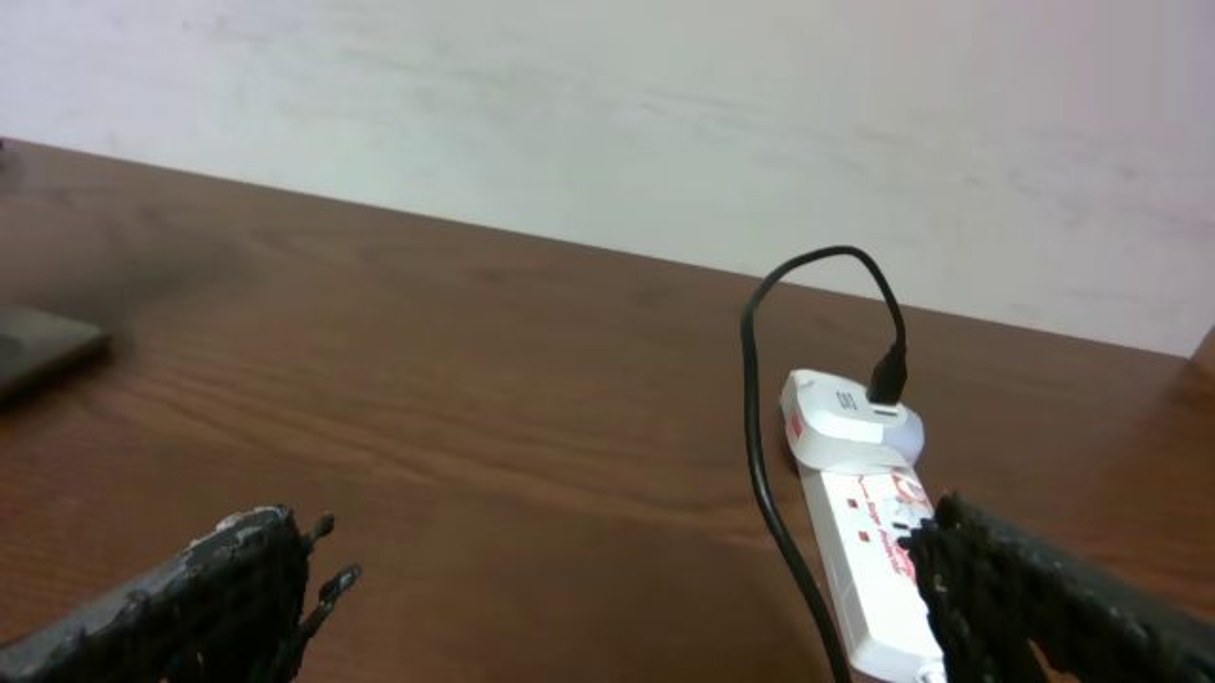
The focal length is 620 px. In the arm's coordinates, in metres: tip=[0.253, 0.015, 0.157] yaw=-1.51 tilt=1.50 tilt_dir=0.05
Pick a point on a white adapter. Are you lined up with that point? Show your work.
White adapter: pixel (855, 439)
Where the gripper would land, going straight down: below the picture
Offset right in the picture ≈ 0.157 m
Offset up in the picture ≈ 0.209 m
Picture right, in the arm's axes = (cos(yaw), sin(yaw)) = (cos(-1.51), sin(-1.51)) = (0.061, -0.998)
Picture up, in the arm's axes = (-sin(yaw), cos(yaw)) = (0.998, 0.061)
Move = offset right * picture right + offset up * picture up = 0.157 * (0.061, -0.998) + 0.209 * (0.998, 0.061) = (0.218, -0.144) m
Goal = tip + move = (0.253, 0.015) + (0.218, -0.144) = (0.471, -0.129) m
Length of the move = sqrt(0.218^2 + (-0.144)^2) = 0.261 m
Lined up (within 0.02 m)? 0.261 >= 0.02, so no
